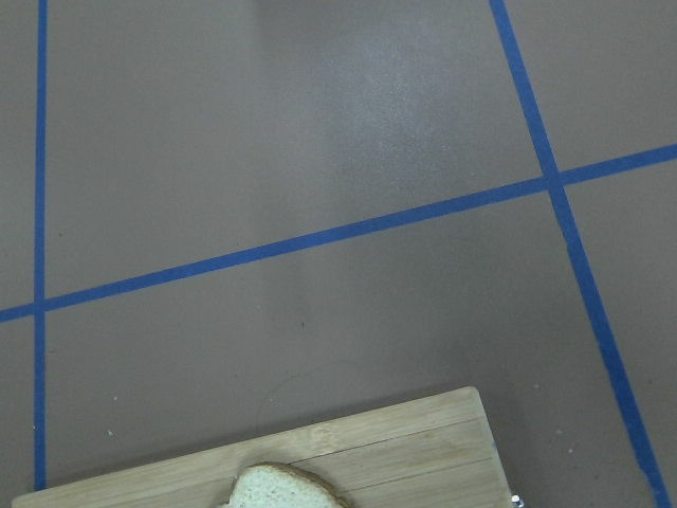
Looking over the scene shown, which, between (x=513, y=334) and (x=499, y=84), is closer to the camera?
(x=513, y=334)

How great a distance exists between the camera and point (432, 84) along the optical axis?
364 mm

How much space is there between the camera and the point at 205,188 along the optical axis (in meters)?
0.388

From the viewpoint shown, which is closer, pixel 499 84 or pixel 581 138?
pixel 581 138

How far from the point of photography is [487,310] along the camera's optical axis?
318 mm

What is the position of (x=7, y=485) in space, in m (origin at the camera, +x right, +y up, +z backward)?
(-0.250, -0.176, -0.366)

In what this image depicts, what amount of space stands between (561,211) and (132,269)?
0.319 metres

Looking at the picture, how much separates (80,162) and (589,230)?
40.5 cm

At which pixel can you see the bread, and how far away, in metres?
(281, 484), 0.294 metres

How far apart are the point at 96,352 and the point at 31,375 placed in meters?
0.061

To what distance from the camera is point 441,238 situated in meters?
0.336

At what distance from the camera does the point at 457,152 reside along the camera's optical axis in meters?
0.348

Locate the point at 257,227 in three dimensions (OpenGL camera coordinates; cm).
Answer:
(-6.1, 1.9, -37.0)

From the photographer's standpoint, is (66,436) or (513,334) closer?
(513,334)

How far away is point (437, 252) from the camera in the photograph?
1.097 ft

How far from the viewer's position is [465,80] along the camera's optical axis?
1.178ft

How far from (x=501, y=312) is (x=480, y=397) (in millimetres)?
55

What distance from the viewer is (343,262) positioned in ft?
1.142
